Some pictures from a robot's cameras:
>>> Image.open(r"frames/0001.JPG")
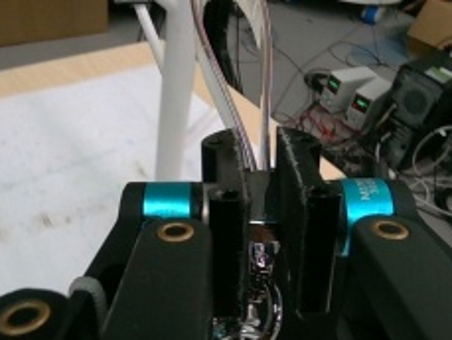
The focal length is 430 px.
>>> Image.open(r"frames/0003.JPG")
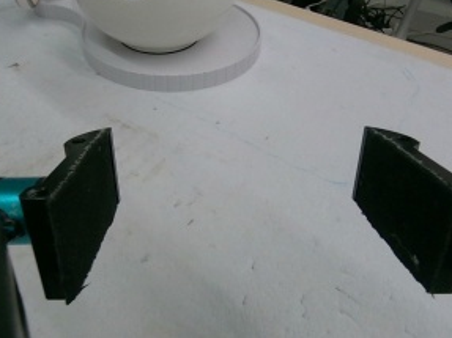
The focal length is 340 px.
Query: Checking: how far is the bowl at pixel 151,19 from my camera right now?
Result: ~239 mm
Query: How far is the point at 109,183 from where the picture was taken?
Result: ~107 mm
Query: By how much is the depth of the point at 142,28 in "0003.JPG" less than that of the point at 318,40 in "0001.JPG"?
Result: 2103 mm
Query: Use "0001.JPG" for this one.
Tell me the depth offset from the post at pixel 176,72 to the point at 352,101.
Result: ~1409 mm
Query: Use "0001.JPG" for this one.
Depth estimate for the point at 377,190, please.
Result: ~90 mm
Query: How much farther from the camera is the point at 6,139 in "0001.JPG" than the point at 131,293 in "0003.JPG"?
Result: 256 mm
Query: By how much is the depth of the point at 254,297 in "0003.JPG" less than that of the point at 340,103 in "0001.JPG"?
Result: 1564 mm
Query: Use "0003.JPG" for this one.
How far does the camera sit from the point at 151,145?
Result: ~228 mm
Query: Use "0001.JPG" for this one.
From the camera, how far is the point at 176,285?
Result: ~62 mm
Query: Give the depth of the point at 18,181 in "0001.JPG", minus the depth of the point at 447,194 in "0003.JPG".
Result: 297 mm
